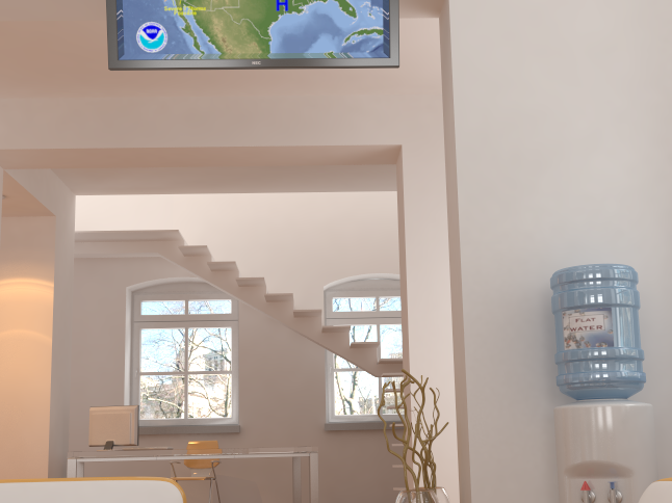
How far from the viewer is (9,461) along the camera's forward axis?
8.43 metres

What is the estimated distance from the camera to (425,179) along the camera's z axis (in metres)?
6.97

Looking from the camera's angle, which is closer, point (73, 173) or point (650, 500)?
point (650, 500)

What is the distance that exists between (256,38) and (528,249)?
164cm

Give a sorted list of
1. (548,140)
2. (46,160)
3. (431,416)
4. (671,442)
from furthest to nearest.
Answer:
(46,160) → (431,416) → (548,140) → (671,442)

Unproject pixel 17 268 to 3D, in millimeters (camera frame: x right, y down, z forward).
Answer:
(-3038, 166, 8809)

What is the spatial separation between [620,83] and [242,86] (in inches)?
125

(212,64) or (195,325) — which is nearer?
(212,64)

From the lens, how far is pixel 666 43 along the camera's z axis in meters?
4.59

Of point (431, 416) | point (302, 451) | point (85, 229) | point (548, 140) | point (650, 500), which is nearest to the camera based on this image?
point (650, 500)

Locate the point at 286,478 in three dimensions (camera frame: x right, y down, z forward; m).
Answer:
(-0.56, 2.56, 10.32)

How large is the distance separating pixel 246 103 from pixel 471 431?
3718mm

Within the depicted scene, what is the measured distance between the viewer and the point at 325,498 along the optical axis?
10.3m

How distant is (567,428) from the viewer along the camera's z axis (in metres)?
3.84

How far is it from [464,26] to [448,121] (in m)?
0.46

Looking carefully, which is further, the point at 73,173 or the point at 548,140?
the point at 73,173

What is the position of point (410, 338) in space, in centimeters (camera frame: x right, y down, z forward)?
(54, 64, 672)

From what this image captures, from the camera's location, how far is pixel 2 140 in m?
6.95

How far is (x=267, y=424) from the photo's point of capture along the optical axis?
10443 millimetres

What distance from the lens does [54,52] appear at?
6243 millimetres

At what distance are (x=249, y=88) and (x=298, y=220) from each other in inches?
162

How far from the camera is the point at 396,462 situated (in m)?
10.4

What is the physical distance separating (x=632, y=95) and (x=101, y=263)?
7578mm
